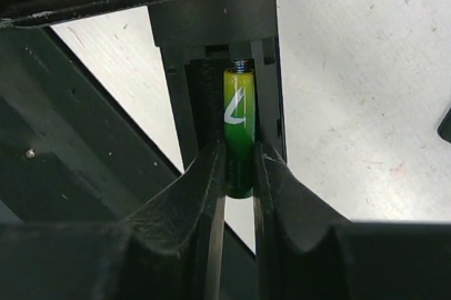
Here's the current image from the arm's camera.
Give me a length estimate for the green battery at (239, 79). In metres, please. Just the number. 0.046
camera to the green battery at (239, 79) distance pls
In metres, please. Just the number. 0.137
